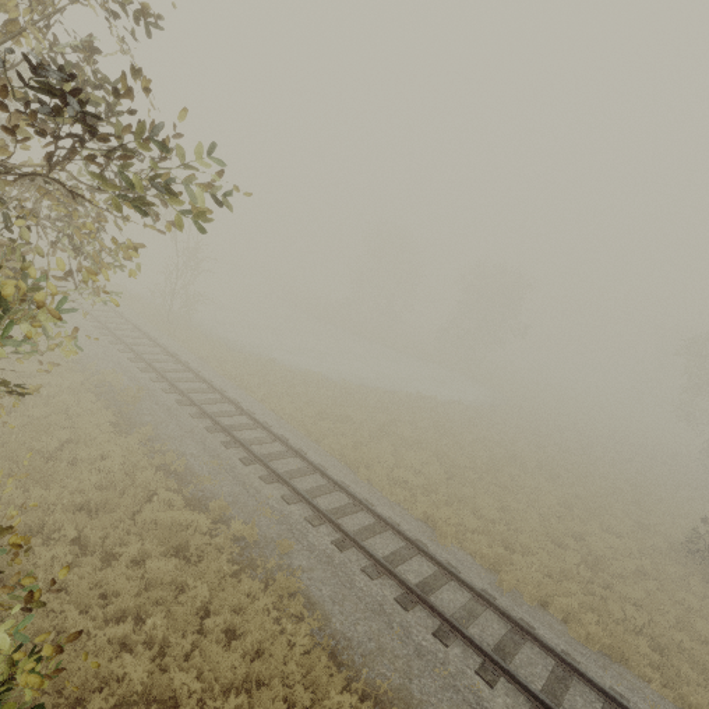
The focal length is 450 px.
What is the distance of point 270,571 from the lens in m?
9.59

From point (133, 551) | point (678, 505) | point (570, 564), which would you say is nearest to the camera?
point (133, 551)

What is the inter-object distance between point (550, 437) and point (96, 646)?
2892cm

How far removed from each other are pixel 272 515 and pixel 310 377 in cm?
1409

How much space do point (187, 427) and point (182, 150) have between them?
12534mm

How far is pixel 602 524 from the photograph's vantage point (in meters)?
18.1

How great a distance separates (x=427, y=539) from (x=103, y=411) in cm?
1030

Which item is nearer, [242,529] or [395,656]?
[395,656]

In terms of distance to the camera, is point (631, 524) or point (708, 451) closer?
point (631, 524)

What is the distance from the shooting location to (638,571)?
51.0 ft

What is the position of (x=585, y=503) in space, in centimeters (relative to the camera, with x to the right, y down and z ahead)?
(1040, 671, 2002)

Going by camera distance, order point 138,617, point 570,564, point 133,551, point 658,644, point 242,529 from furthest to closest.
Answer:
point 570,564 → point 658,644 → point 242,529 → point 133,551 → point 138,617

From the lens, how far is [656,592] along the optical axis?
13577 millimetres

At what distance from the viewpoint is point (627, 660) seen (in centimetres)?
1064

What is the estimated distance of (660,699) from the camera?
9.55 meters

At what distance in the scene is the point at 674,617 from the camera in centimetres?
1335

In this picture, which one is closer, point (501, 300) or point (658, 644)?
point (658, 644)

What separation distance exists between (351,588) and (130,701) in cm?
444

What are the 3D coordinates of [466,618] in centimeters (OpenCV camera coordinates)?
(243, 574, 960)

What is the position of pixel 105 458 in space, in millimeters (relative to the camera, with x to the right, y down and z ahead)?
(-6845, 2868, 12226)
